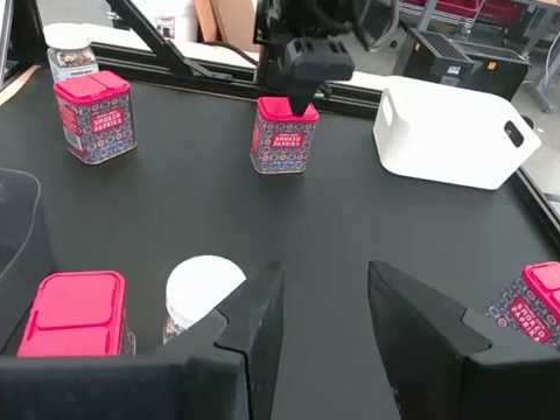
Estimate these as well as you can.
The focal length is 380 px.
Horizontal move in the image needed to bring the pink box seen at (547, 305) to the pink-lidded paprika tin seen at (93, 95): left.
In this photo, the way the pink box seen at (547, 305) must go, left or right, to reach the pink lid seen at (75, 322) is left.
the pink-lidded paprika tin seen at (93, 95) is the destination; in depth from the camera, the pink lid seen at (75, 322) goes farther
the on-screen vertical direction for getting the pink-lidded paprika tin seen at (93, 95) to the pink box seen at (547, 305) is down
